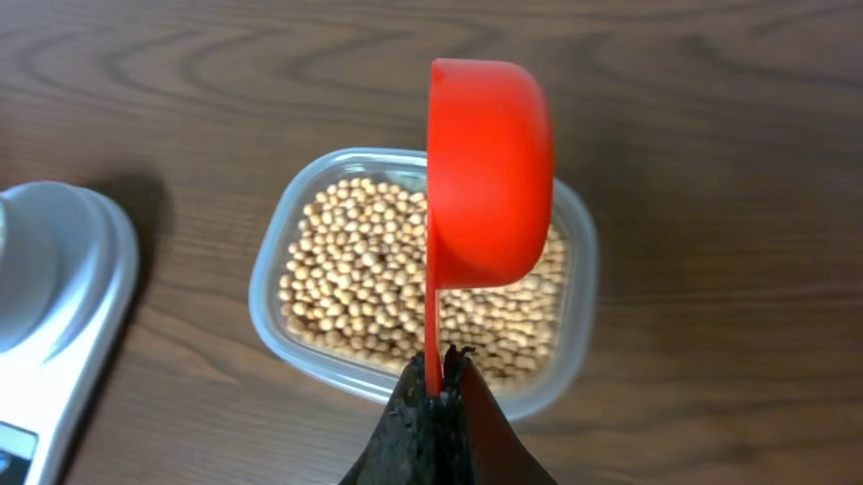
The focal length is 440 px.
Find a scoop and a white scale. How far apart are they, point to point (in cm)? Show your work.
Scoop: pixel (490, 127), depth ≈ 9.9 cm
White scale: pixel (68, 235), depth ≈ 29.3 cm
Gap in the image plane ≈ 25.8 cm
Depth gap = 29.3 - 9.9 = 19.4 cm
Distance = √(gap in the image plane² + depth gap²) = √(25.8² + 19.4²) = 32.3 cm
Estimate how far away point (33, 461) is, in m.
0.265
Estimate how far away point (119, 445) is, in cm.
27.9
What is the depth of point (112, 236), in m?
0.304
